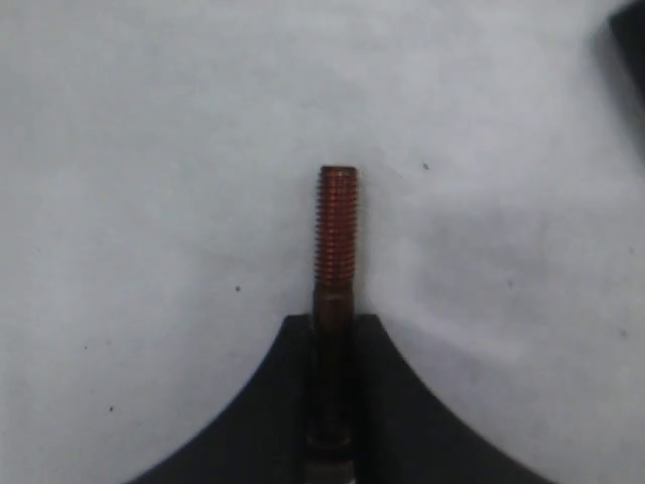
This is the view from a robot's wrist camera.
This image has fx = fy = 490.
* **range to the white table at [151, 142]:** 12.5 cm
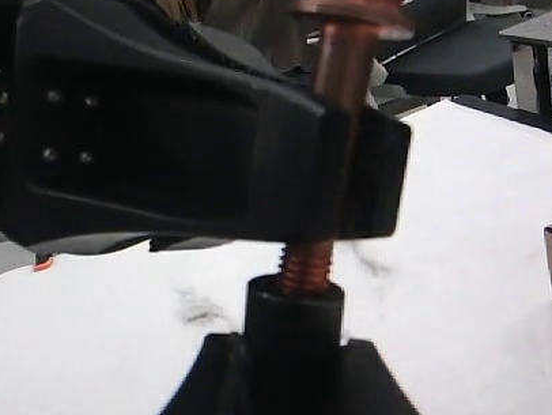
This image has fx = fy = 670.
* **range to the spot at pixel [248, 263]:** 56.0 cm
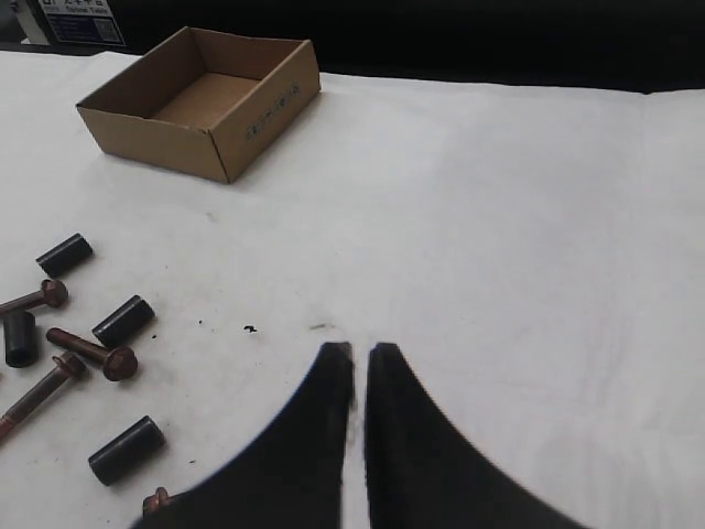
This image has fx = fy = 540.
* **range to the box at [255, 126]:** 45.0 cm
